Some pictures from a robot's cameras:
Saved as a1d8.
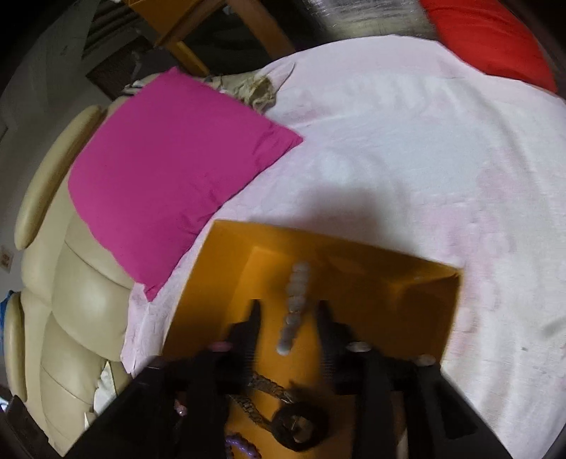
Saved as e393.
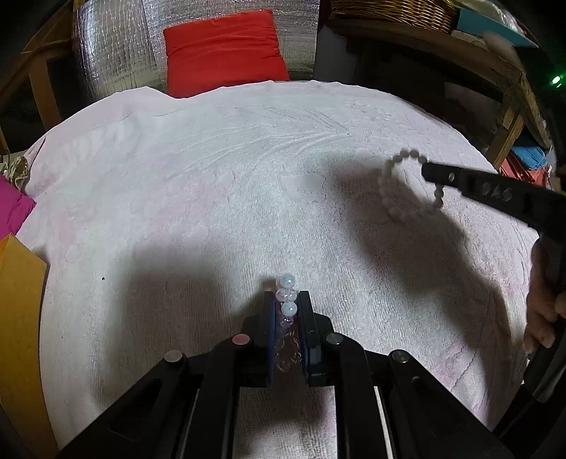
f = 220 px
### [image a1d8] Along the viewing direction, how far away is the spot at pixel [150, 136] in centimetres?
27.4cm

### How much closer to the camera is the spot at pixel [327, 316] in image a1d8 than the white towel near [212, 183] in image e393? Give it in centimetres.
8.3cm

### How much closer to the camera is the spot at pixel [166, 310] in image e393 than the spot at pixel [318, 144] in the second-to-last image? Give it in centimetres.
16.7cm

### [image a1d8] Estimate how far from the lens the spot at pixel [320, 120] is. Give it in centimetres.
33.3cm

